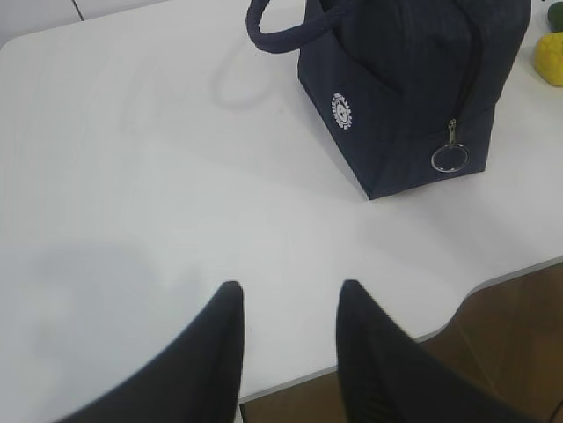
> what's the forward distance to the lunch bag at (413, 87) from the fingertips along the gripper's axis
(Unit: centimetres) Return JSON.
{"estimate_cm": 22.6}
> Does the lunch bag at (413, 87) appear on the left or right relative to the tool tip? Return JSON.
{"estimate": "right"}
